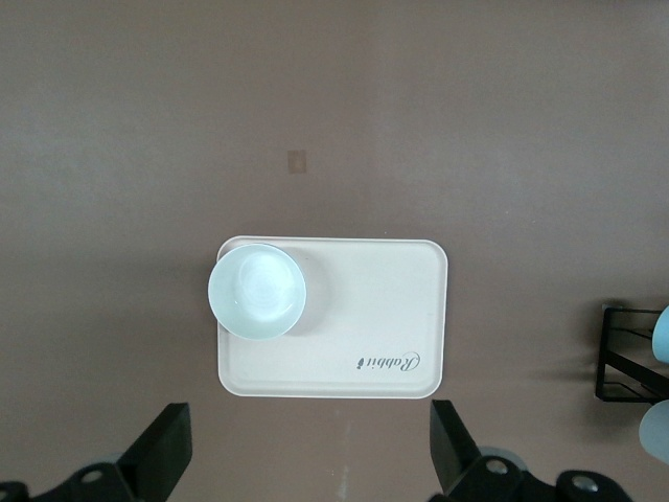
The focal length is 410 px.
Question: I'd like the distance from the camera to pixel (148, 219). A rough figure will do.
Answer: 54 centimetres.

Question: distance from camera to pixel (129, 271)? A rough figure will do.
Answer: 55 centimetres.

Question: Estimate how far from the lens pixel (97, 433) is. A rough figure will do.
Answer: 57 centimetres.

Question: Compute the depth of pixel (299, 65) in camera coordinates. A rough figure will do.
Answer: 52 centimetres.

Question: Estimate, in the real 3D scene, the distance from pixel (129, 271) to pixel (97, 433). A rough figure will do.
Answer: 24 centimetres.

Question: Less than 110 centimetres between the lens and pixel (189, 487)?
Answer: Yep.

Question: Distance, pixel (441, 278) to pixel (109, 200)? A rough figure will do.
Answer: 46 centimetres.

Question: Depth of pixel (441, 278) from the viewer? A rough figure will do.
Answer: 55 centimetres.

